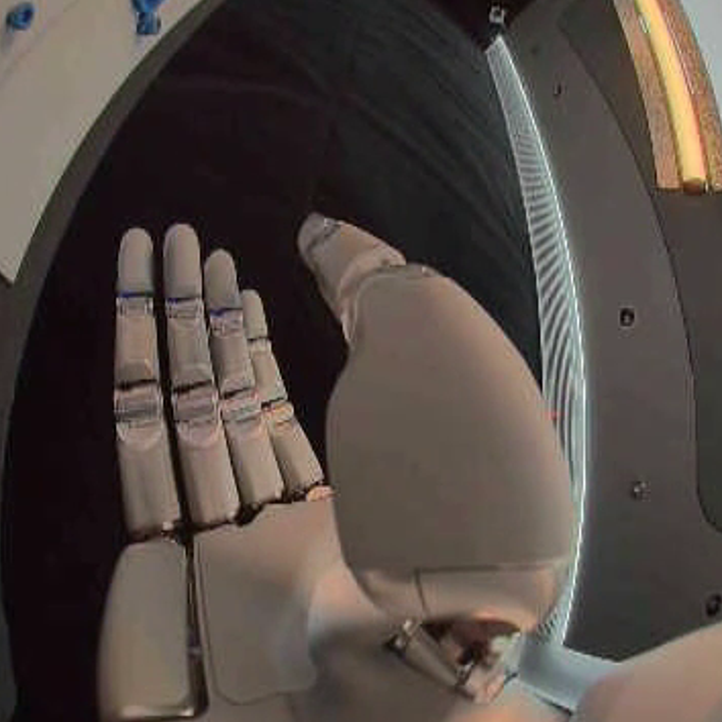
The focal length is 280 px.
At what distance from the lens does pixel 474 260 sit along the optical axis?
114.1 centimetres

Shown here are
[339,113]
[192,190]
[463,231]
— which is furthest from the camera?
[463,231]

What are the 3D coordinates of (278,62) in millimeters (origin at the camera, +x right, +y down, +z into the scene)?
(-269, -834, 708)

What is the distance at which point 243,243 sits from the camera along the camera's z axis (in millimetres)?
615

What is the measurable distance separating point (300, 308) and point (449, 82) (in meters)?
1.572

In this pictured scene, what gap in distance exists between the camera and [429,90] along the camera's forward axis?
3.812 ft

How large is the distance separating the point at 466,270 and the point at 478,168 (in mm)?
609

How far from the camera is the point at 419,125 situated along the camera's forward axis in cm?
106.3

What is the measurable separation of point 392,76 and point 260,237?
98.5 cm

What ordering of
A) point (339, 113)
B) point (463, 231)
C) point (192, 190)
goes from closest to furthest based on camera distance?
point (192, 190) < point (339, 113) < point (463, 231)

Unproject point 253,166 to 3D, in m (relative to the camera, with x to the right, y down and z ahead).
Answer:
(-0.288, -0.428, 0.644)

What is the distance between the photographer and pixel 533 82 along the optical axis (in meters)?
1.528

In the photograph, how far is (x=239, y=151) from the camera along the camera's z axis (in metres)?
0.624

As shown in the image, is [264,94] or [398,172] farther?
[398,172]

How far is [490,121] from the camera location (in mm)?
1529

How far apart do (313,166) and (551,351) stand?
1.343 m

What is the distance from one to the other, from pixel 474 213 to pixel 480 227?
62 mm

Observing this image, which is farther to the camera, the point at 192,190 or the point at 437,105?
the point at 437,105

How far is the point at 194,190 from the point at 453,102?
1486mm

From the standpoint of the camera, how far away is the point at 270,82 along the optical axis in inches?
27.02

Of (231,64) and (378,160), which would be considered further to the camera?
(378,160)

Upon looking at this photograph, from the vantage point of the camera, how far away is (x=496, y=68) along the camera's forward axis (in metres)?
1.794

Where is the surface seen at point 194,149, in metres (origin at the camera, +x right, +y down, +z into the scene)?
(-0.432, -0.446, 0.557)
